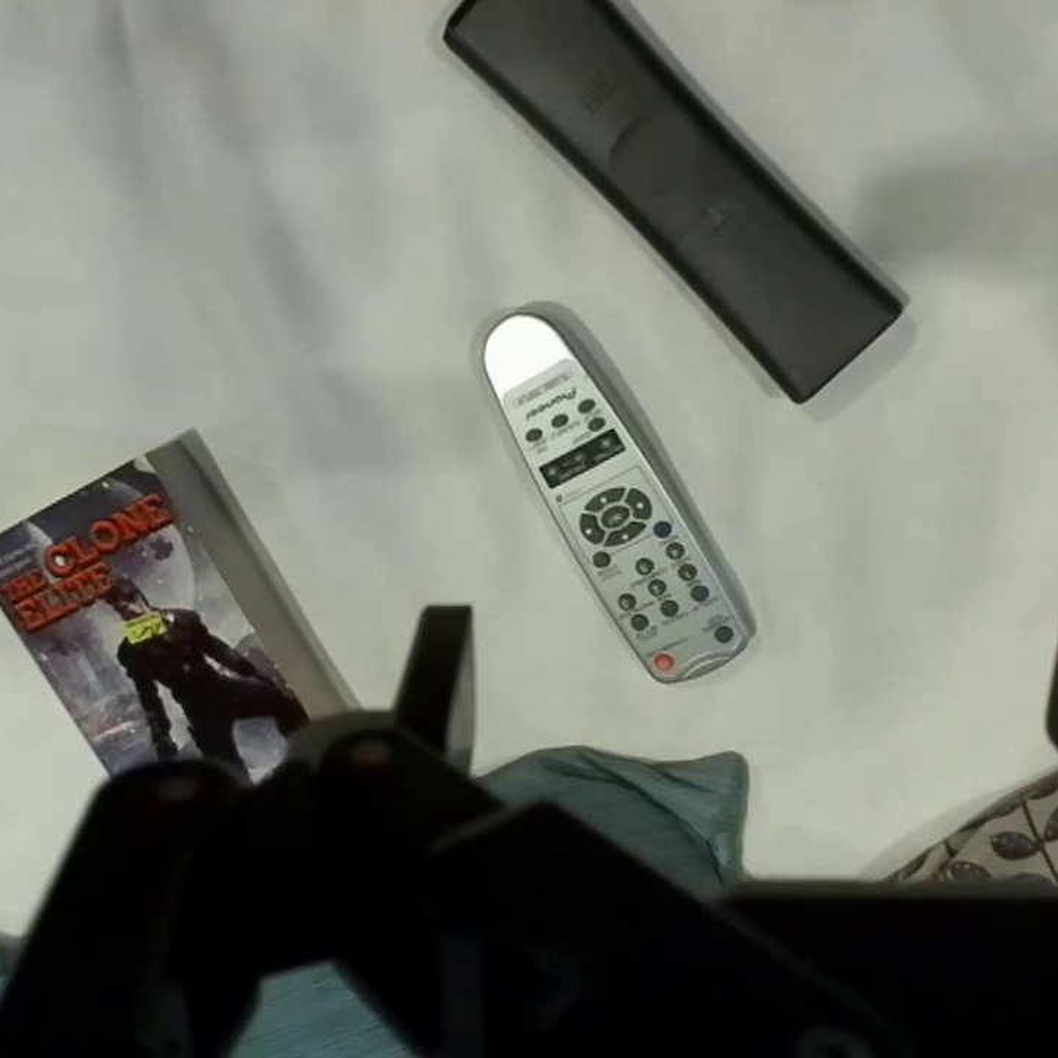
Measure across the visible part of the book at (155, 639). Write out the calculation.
Actual span ≈ 11.3 cm
Edge pixels: (59, 697), (275, 569)
Apparent span = sqrt((275 - 59)^2 + (697 - 569)^2) = 251 px
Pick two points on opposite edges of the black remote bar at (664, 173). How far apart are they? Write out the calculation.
Actual span ≈ 4.6 cm
Edge pixels: (624, 214), (718, 122)
Apparent span = sqrt((718 - 624)^2 + (214 - 122)^2) = 132 px
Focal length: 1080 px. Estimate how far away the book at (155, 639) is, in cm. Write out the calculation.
Depth = focal length * actual span / apparent span = 1080 * 11.3 / 251 = 48.6 cm
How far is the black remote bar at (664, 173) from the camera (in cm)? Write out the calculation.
Depth = focal length * actual span / apparent span = 1080 * 4.6 / 132 = 37.6 cm
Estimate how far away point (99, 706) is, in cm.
48.1
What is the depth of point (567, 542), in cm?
43.7
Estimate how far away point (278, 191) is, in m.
0.433
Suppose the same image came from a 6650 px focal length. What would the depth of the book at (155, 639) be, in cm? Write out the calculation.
Depth = focal length * actual span / apparent span = 6650 * 11.3 / 251 = 299.4 cm
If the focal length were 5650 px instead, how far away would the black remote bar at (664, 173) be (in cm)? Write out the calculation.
Depth = focal length * actual span / apparent span = 5650 * 4.6 / 132 = 196.9 cm
